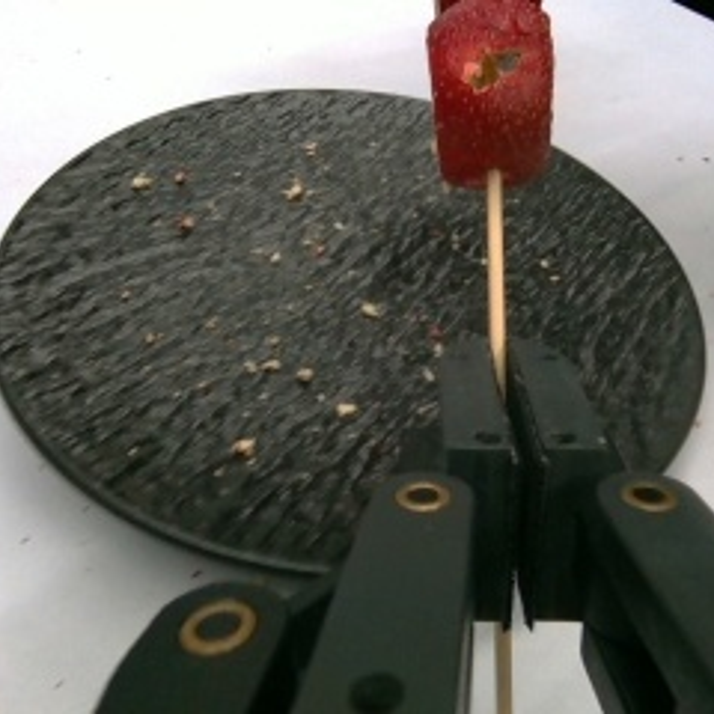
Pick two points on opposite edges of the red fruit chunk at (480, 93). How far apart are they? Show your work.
Physical span ≈ 1.9 cm
Edges: (432, 93), (551, 93)
Span in the image = 551 - 432 = 119 px
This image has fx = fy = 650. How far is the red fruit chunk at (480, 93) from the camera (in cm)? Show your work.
Distance = focal length * physical span / span in the image = 650 * 1.9 / 119 = 10.4 cm
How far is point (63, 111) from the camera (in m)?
0.266
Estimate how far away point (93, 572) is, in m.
0.145
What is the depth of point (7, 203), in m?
0.223
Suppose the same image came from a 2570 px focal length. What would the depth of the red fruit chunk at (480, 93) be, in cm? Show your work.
Distance = focal length * physical span / span in the image = 2570 * 1.9 / 119 = 41.0 cm
